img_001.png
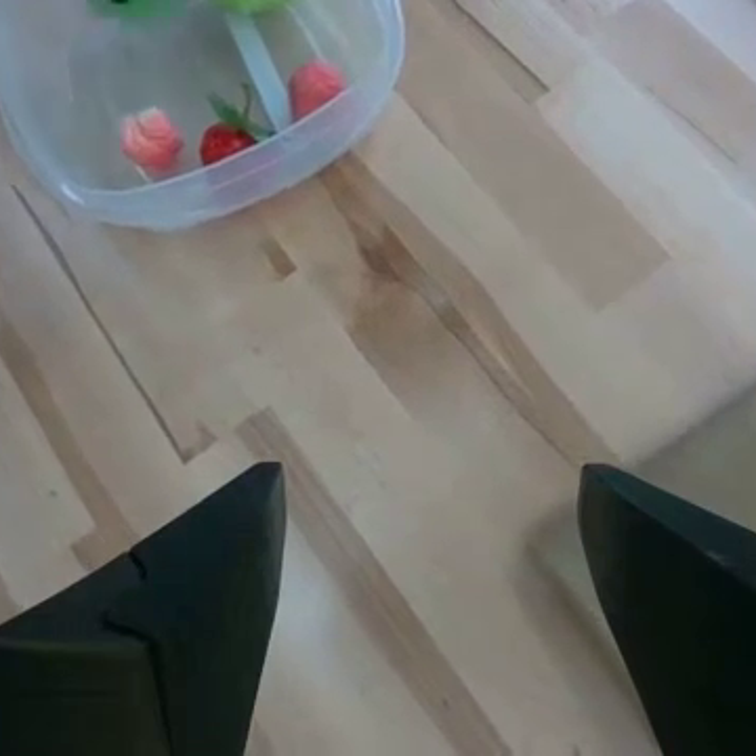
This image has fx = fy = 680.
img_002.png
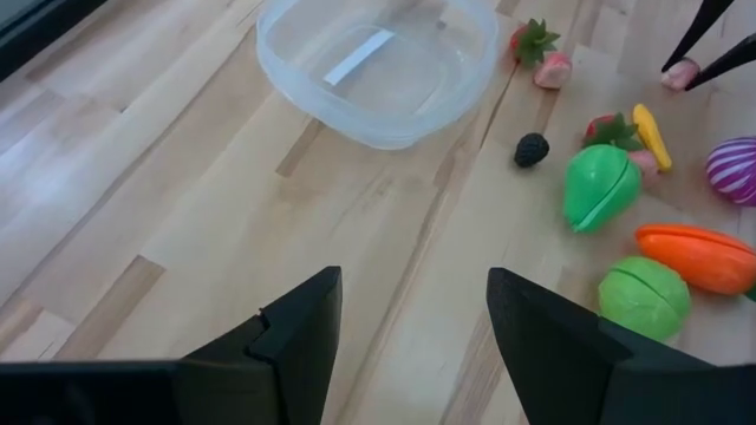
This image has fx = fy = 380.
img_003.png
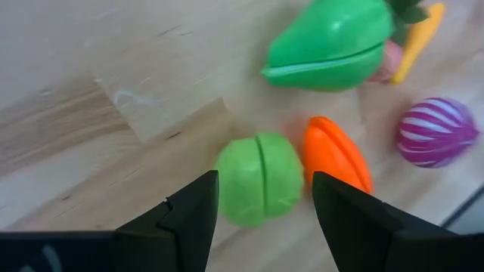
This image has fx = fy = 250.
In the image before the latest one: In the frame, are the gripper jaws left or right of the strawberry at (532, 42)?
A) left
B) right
A
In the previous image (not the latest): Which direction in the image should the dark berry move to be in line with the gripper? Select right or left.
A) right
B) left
B
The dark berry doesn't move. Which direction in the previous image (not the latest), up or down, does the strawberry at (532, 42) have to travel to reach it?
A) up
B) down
B
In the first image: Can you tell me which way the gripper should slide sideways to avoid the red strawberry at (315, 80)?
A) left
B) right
B
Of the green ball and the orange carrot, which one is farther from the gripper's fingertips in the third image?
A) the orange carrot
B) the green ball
A
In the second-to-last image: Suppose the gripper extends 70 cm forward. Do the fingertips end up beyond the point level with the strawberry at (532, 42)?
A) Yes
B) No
A
